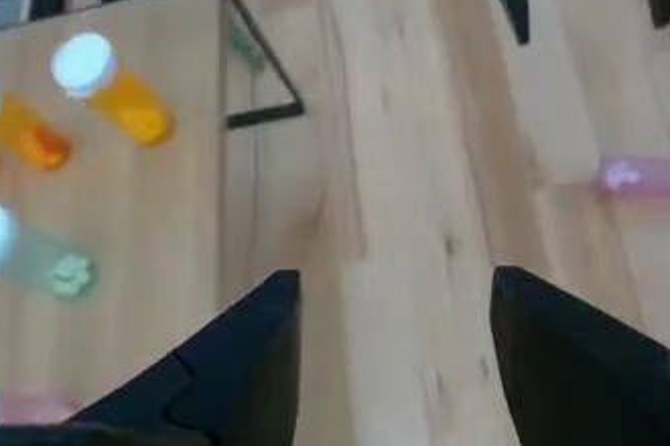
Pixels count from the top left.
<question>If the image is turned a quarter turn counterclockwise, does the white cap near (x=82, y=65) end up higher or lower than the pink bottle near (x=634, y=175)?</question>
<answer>lower</answer>
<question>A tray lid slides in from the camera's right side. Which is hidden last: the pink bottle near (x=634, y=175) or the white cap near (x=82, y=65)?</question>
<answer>the white cap</answer>
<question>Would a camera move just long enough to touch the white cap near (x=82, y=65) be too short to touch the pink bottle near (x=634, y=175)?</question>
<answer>yes</answer>
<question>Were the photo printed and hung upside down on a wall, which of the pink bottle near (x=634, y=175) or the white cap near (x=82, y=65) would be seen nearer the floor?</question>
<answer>the white cap</answer>
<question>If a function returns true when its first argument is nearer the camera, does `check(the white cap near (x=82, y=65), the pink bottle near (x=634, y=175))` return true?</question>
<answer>yes</answer>
